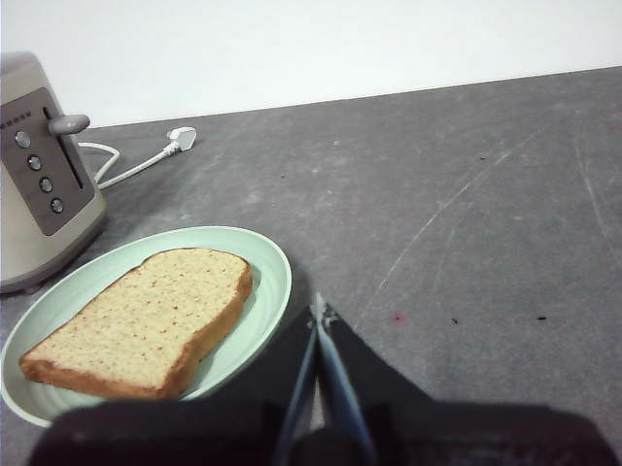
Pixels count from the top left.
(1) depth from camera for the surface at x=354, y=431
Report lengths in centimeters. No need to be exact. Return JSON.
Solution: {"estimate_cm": 8}
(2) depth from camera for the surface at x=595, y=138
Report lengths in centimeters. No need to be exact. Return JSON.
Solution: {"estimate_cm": 48}
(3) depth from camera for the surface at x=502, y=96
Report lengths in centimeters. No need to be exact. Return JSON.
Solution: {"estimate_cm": 64}
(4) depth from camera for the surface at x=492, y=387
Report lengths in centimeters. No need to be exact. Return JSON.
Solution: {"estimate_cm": 24}
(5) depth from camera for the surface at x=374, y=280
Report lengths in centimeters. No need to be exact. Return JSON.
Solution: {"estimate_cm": 34}
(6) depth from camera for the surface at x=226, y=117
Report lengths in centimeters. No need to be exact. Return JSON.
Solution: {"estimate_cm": 77}
